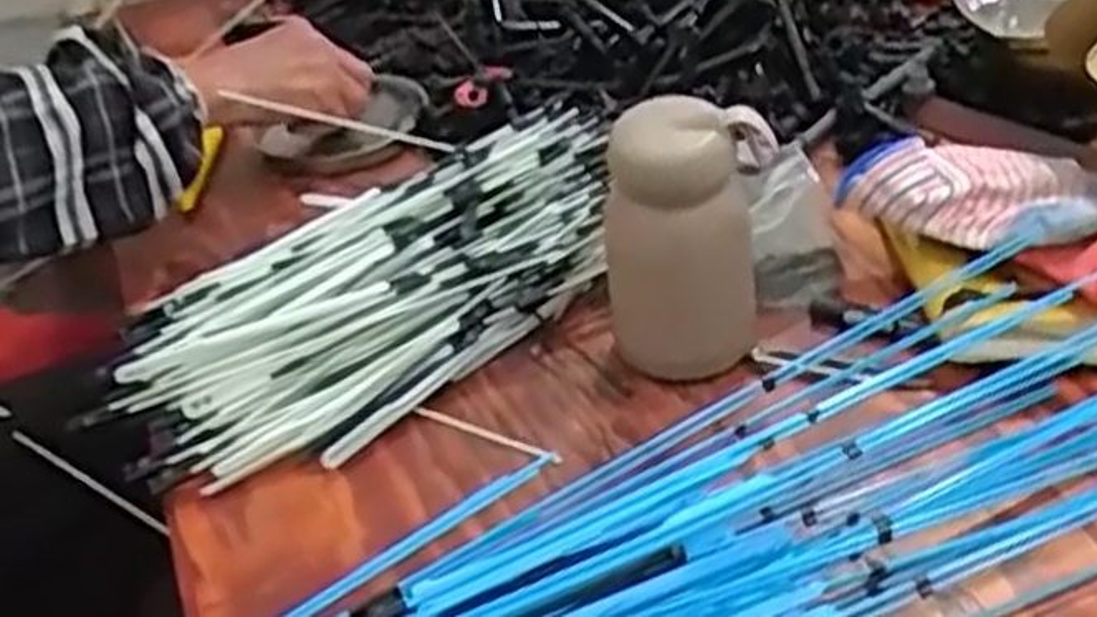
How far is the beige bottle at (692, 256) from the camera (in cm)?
64.8
